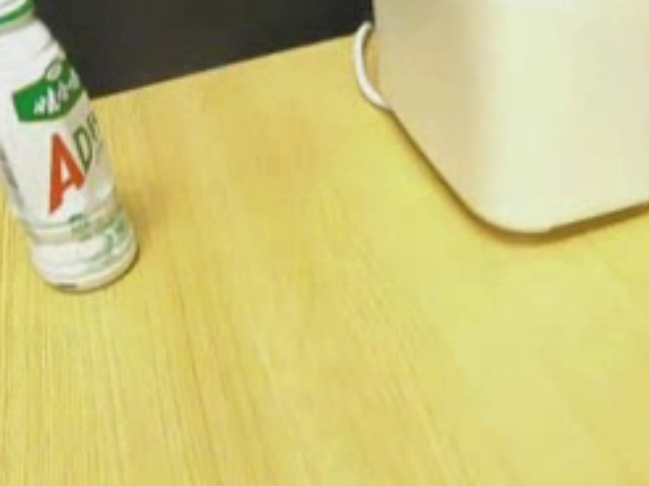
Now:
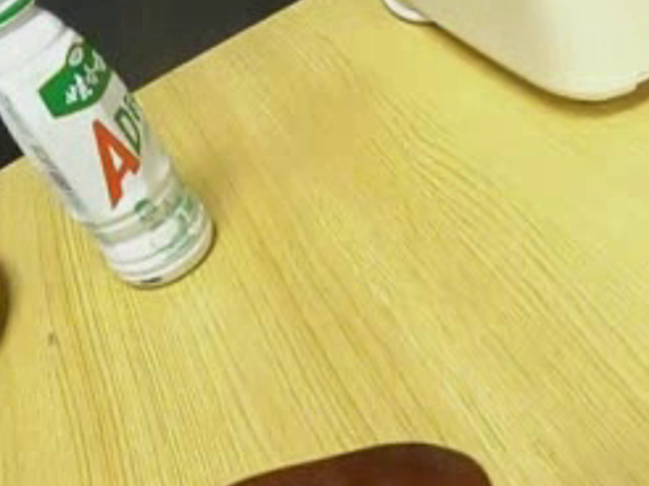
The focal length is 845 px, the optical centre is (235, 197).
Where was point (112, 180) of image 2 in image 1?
[56, 189]
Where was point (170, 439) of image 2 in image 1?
[43, 436]
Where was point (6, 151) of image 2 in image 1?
out of view
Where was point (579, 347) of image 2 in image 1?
[416, 446]
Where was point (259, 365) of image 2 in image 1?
[135, 390]
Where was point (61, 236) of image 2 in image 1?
out of view
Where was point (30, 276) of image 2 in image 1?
out of view
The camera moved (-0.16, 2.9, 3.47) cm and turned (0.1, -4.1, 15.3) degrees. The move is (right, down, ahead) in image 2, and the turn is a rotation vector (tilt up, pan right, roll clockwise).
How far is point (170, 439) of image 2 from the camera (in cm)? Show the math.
Same point in image 1: (43, 436)
Lens distortion: too large to triangulate
Estimated depth ≈ 37.1 cm
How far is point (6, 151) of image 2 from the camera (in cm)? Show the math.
Same point in image 1: out of view, so can't triangulate
Estimated depth ≈ 74.5 cm
